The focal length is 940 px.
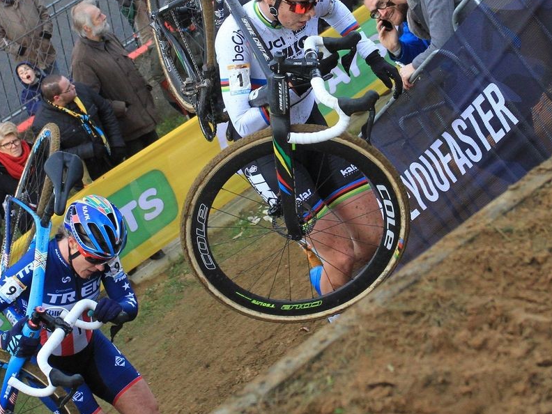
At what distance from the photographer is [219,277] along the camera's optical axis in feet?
17.9

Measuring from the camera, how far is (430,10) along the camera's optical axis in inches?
251

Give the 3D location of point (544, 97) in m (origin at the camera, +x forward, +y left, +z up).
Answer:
(6.19, -1.74, 0.71)

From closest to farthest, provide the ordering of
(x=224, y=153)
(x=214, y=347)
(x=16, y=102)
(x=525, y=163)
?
(x=224, y=153) < (x=525, y=163) < (x=214, y=347) < (x=16, y=102)

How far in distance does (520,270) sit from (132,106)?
5343 mm

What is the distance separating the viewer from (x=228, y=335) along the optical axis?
792cm

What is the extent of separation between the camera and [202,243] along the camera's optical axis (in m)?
5.33

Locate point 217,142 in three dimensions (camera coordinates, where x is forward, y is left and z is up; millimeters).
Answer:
(8827, 555, 608)

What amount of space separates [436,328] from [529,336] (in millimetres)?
394

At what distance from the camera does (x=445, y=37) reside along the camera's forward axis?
6.39m

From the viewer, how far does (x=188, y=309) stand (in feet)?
27.9

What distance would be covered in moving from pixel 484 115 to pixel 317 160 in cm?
133

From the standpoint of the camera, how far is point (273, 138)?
503cm

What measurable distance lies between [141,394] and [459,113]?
287 cm

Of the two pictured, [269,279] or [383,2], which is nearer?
[383,2]

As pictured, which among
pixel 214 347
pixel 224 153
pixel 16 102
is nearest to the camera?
pixel 224 153

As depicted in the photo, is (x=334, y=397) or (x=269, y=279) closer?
(x=334, y=397)

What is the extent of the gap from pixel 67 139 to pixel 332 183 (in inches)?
131

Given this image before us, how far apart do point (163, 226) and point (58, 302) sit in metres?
2.81

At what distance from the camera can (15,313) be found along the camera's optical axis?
19.9 feet

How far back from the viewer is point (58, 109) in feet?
27.0

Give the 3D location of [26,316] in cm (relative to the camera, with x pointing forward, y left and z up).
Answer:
(573, 153, -68)

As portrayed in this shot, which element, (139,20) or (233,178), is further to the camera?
(139,20)
